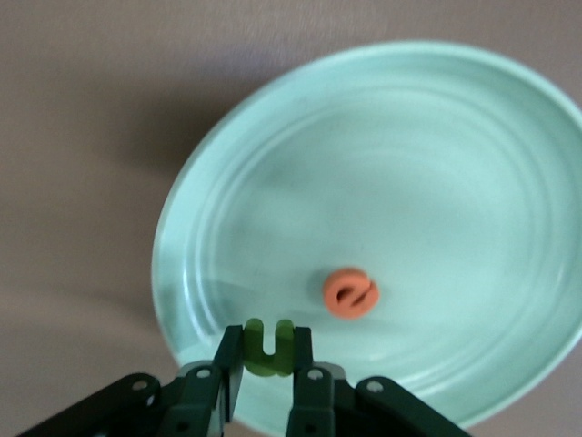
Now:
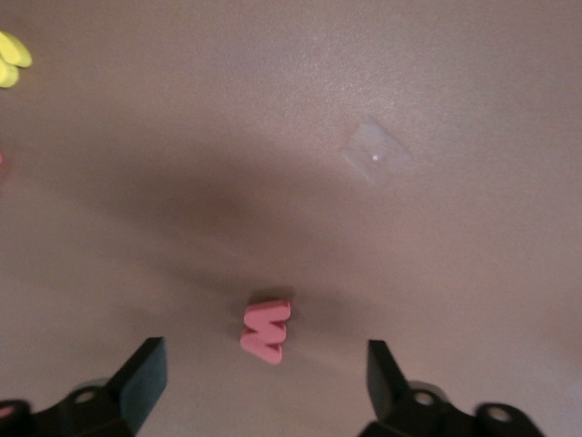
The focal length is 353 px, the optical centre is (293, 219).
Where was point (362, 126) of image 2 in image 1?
out of view
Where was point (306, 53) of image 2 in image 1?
out of view
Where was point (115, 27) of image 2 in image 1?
out of view
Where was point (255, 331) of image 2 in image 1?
out of view
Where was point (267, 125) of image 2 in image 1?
out of view
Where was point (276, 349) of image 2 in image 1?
out of view
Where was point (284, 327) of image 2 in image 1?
out of view
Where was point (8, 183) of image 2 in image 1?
out of view
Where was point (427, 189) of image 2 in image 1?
out of view
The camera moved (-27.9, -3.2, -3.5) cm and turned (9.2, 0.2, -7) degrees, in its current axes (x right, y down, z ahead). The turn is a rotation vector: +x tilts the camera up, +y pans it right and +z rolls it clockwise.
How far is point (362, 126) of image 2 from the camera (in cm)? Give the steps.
Match in image 1: out of view, so can't triangulate
Estimated depth: about 17.5 cm
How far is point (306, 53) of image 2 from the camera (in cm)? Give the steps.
Match in image 1: out of view, so can't triangulate
Estimated depth: about 16.7 cm
